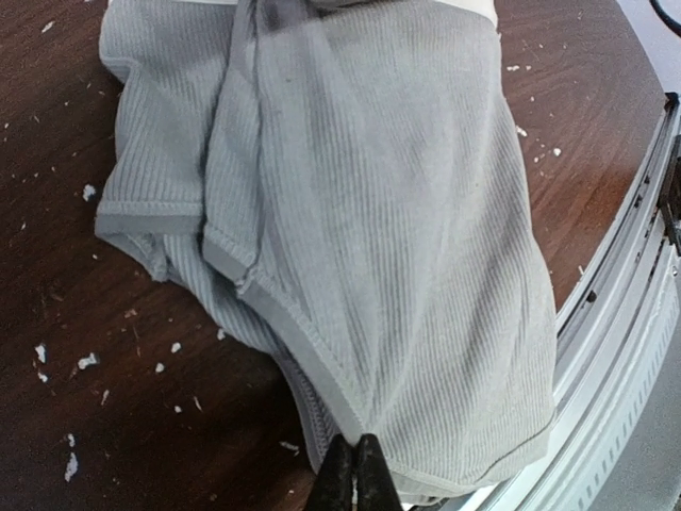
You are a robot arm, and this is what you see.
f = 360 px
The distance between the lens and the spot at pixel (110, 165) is 9 cm.
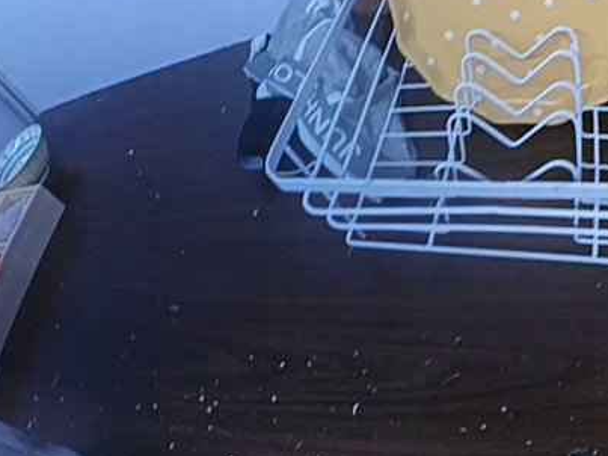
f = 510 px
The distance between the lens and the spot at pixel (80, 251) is 55 cm.
